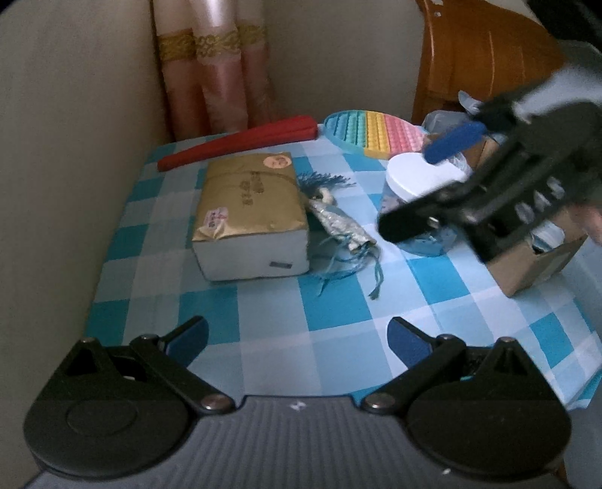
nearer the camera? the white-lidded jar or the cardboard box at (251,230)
The cardboard box.
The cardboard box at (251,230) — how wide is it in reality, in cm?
Approximately 9.0 cm.
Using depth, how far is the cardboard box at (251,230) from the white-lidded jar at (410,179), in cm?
Approximately 15.5 cm.
